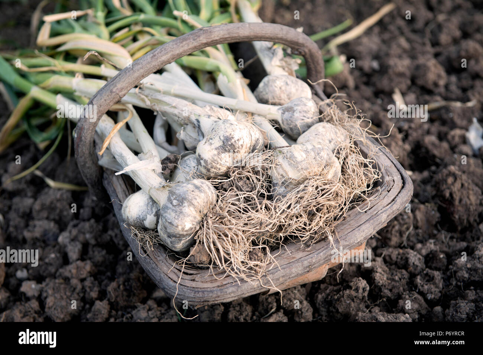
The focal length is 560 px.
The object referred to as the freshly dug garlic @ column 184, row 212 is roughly 0.060 m long.
